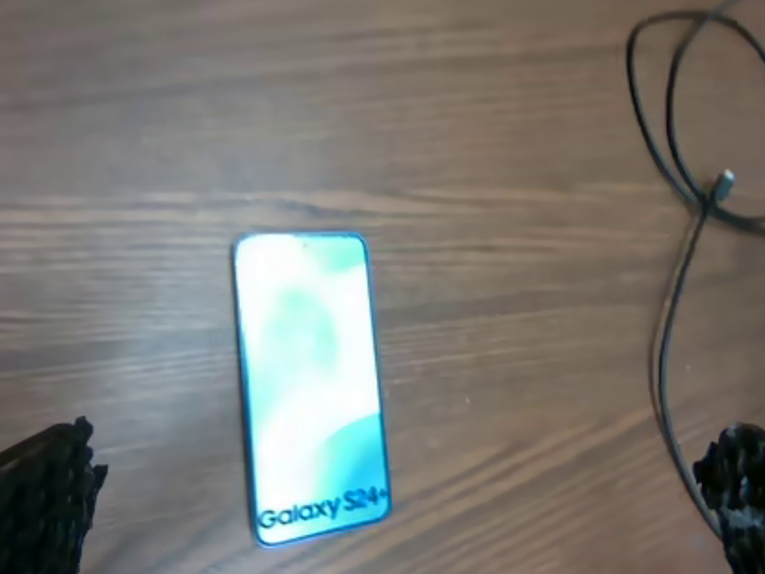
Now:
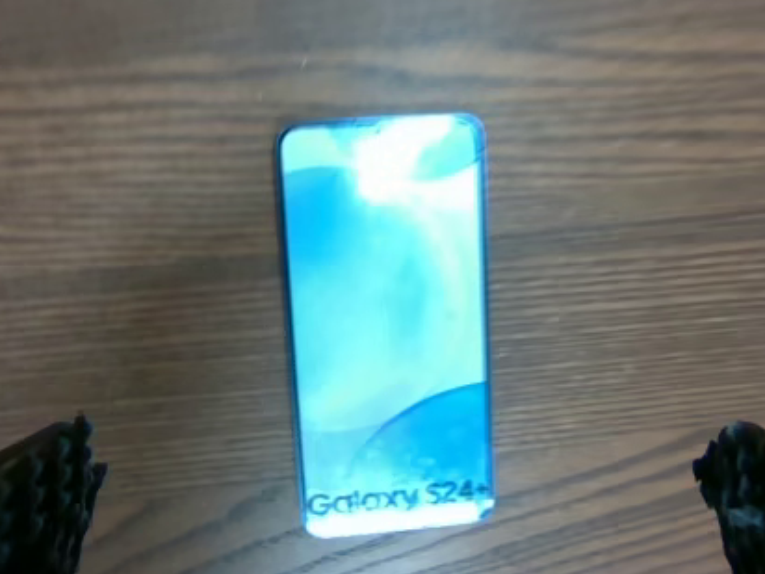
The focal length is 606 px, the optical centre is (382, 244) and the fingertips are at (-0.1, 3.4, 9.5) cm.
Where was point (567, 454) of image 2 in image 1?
[434, 466]
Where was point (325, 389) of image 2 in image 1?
[272, 423]
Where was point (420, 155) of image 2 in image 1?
[329, 256]
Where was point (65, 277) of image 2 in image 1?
[70, 349]
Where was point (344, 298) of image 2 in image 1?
[285, 353]
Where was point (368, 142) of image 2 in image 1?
[295, 247]
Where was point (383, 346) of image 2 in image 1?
[311, 389]
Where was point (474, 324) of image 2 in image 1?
[370, 372]
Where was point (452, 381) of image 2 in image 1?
[358, 413]
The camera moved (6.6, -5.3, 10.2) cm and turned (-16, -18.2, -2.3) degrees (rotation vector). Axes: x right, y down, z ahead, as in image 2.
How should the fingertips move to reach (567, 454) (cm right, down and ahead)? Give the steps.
Same point in image 1: (434, 466)
Lens distortion: small
With the camera's turn undone = (434, 466) rotated by (16, 18.2, 2.3) degrees = (626, 302)
Parallax in y = 302 − 454 = -152 px
Pixels from centre = 302 − 244 = 58 px
Depth = (focal length × move down − pixels from centre × move ahead) ÷ parallax = (606 × (-5.3) − 58 × 10.2) ÷ (-152) = (-3211.8 − 591.6) ÷ (-152) = -3803.4 ÷ (-152) = 25.0 cm
Right of the camera = (x − centre x) × depth ÷ focal length = (567 − 382) × 25.0 ÷ 606 = 7.6 cm
Down from the camera = (y − centre y) × depth ÷ focal length = (454 − 244) × 25.0 ÷ 606 = 8.7 cm
From the fingertips = (right, down, depth) − fingertips = (7.6, 8.7, 25.0) − (-0.1, 3.4, 9.5) = (7.7, 5.3, 15.5) cm
Would closing now pinch that exact spot? no
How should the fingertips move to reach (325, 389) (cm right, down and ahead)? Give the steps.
Same point in image 1: (272, 423)
Lens distortion: small
With the camera's turn undone = (272, 423) rotated by (16, 18.2, 2.3) degrees = (464, 246)
Parallax in y = 246 − 389 = -143 px
Pixels from centre = 246 − 244 = 2 px
Depth = (focal length × move down − pixels from centre × move ahead) ÷ parallax = (606 × (-5.3) − 2 × 10.2) ÷ (-143) = (-3211.8 − 20.4) ÷ (-143) = -3232.2 ÷ (-143) = 22.6 cm
Right of the camera = (x − centre x) × depth ÷ focal length = (325 − 382) × 22.6 ÷ 606 = -2.1 cm
Down from the camera = (y − centre y) × depth ÷ focal length = (389 − 244) × 22.6 ÷ 606 = 5.4 cm
From the fingertips = (right, down, depth) − fingertips = (-2.1, 5.4, 22.6) − (-0.1, 3.4, 9.5) = (-2.0, 2.0, 13.1) cm
Would closing now pinch that exact spot? no
